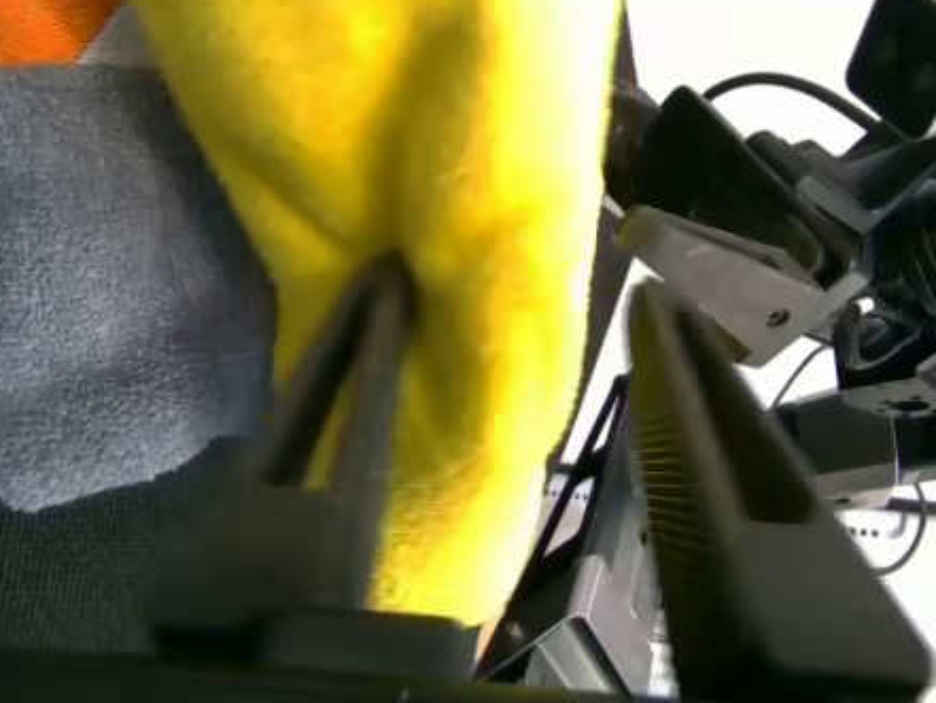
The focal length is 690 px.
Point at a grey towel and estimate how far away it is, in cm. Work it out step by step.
Position in the image: (113, 289)
Opposite edges: (82, 69), (138, 481)
Span in pixels = √((138 − 82)² + (481 − 69)²) = 416 px
Physical span ≈ 8.9 cm
Depth = focal length × physical span ÷ span in pixels = 690 × 8.9 ÷ 416 = 14.8 cm
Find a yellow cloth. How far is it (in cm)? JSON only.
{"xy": [387, 64], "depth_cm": 11.3}
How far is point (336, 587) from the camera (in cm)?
7.0
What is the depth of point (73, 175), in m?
0.129
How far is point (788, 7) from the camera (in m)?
0.599
